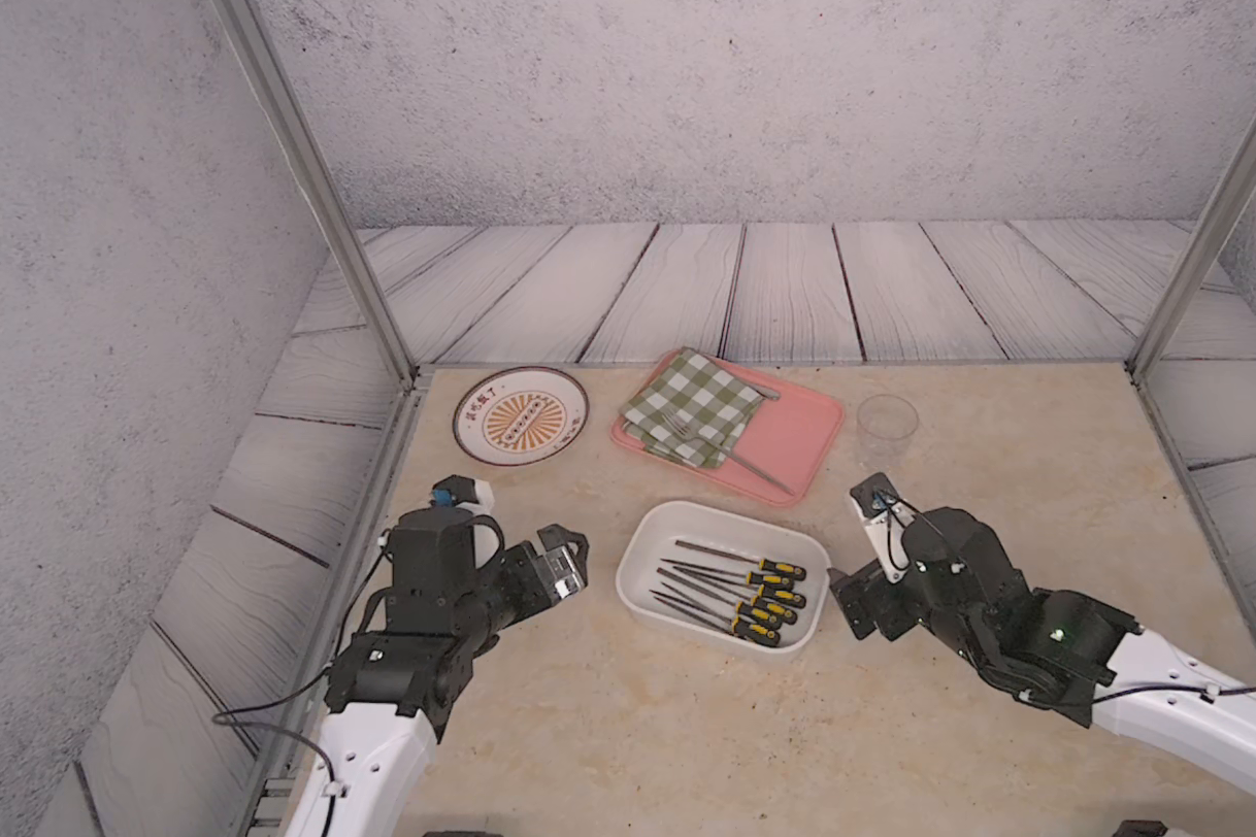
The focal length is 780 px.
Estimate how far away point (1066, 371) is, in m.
1.241
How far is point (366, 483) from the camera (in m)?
1.153
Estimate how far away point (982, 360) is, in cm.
127.5
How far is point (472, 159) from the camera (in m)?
1.007
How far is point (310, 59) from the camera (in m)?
0.900
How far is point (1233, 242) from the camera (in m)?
1.054
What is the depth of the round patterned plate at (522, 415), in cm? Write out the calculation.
Physical span ≈ 20.2 cm
Edges: (454, 415), (589, 415)
Apparent span = 589 - 454 = 135 px
Depth = focal length · physical span / apparent span = 780 · 20.2 / 135 = 116.7 cm
